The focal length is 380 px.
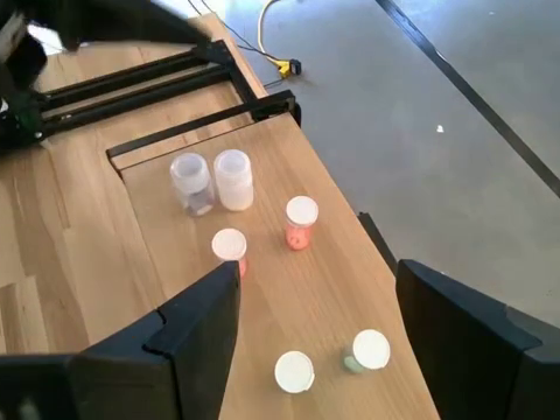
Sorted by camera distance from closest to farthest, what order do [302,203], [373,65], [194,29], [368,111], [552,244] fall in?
1. [194,29]
2. [302,203]
3. [552,244]
4. [368,111]
5. [373,65]

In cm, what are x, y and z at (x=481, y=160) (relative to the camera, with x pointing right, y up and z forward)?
(89.1, 22.0, 164.3)

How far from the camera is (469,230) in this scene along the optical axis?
58.09 inches

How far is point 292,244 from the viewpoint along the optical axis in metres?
0.353

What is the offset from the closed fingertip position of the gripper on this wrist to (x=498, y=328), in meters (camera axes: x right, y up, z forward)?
(0.025, -0.002, -0.044)

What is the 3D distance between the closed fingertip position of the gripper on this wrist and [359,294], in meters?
0.249

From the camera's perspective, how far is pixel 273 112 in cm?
44.7

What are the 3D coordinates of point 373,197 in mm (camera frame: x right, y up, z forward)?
(385, 50, 1537)

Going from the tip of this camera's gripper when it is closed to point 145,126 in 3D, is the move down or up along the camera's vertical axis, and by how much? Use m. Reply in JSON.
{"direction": "up", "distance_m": 0.153}

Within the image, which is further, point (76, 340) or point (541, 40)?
point (541, 40)

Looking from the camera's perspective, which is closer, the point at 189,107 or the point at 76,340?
the point at 76,340

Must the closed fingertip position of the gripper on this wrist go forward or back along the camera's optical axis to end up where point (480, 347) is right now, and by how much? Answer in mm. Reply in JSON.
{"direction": "back", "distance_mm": 41}

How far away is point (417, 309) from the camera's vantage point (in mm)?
91

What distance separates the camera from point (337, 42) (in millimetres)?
1983

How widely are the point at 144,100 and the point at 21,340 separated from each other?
0.386 meters

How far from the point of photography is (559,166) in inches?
64.61

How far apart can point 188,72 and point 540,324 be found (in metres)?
0.678

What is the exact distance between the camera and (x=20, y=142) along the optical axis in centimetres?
56.9

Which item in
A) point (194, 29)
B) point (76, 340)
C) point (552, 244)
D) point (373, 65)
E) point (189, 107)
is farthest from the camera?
point (373, 65)

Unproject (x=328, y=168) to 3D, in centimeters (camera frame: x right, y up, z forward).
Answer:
(20.6, 17.6, 159.7)

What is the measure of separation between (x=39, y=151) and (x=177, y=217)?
13.98 inches

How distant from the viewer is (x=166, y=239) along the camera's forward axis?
35.9 centimetres

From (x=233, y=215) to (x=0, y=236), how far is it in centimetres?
36.1

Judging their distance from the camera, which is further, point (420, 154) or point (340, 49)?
point (340, 49)

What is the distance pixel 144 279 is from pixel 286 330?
0.809 feet

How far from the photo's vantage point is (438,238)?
1.455 metres

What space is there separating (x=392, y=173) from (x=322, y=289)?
1.348m
